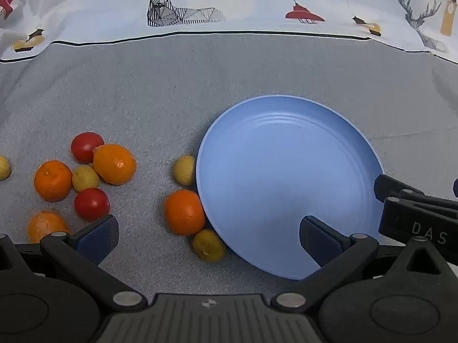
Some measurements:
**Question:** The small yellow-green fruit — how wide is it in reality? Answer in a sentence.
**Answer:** It measures about 29 mm.

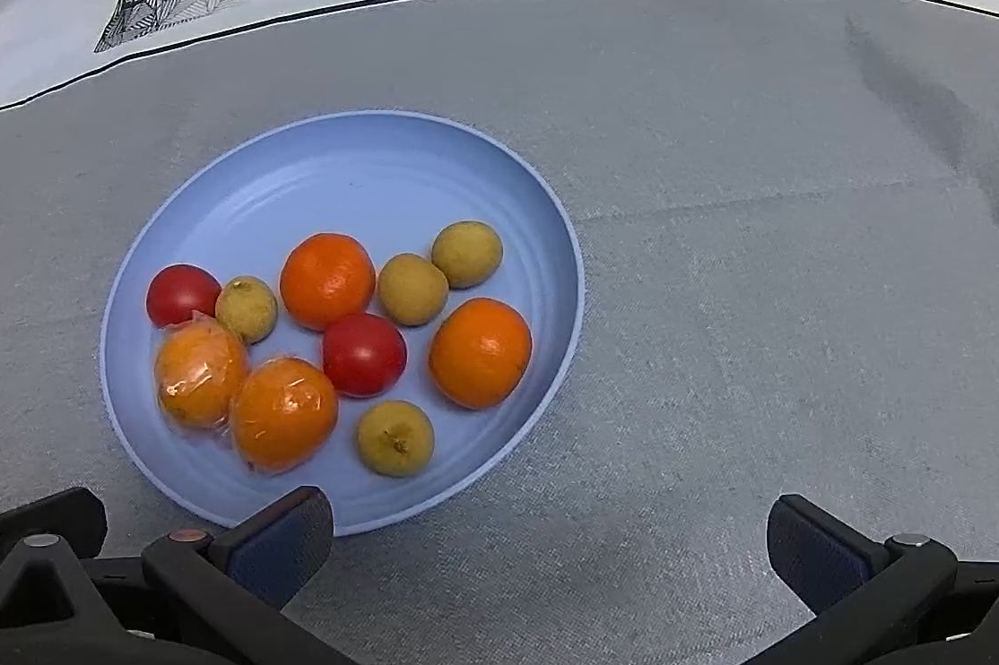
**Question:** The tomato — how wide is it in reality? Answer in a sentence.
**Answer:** It measures about 32 mm.

